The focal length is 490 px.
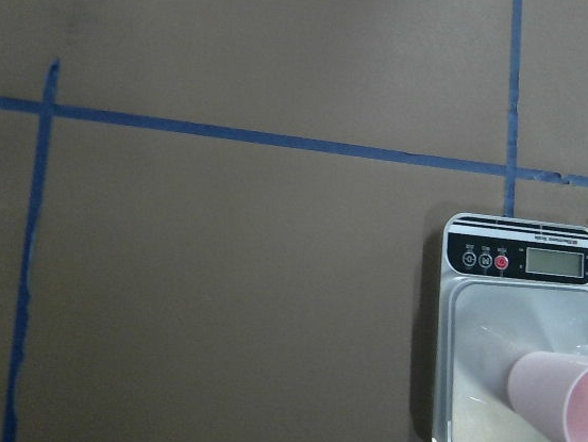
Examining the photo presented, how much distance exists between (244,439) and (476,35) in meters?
0.409

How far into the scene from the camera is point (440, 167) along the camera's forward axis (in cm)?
44.1

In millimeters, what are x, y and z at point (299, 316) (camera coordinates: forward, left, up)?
(418, -5, -81)

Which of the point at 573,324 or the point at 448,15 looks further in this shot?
the point at 448,15

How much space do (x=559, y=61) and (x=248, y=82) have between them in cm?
29.5

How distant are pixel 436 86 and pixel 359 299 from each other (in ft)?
0.667

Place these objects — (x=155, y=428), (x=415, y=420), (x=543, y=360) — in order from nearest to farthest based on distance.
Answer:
(x=543, y=360)
(x=155, y=428)
(x=415, y=420)

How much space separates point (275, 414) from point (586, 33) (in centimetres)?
45.3

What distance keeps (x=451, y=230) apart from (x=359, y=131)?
0.381 feet

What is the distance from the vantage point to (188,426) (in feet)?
1.322

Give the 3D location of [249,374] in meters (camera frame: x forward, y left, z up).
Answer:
(0.411, 0.037, -0.126)

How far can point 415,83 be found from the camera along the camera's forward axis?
441 millimetres

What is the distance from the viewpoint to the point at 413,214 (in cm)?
43.5

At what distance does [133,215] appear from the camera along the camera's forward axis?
0.405 metres

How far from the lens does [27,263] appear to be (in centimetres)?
39.3

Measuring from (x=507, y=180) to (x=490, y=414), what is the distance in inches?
7.98

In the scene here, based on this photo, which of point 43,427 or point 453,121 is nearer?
point 43,427

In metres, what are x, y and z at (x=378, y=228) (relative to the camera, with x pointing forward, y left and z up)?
(0.431, -0.073, -0.006)

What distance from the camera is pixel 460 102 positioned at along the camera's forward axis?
0.445 metres

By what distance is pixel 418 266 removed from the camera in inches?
17.07

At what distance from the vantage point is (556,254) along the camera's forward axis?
0.428 meters

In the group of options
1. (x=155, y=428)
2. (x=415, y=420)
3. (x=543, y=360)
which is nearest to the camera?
(x=543, y=360)
